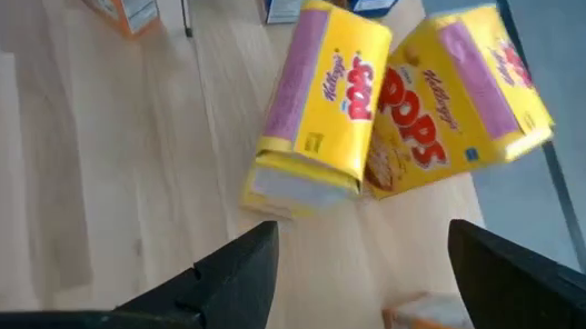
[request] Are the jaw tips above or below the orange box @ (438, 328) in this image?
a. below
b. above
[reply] b
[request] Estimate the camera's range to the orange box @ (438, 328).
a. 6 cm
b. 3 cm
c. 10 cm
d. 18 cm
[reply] d
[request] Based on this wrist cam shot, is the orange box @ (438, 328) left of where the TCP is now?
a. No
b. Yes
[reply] a
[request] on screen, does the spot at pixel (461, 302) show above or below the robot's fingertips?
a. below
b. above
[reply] a
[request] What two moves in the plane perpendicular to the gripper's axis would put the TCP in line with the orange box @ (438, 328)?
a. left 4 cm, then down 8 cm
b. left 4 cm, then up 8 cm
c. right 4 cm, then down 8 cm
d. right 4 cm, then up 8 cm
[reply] c
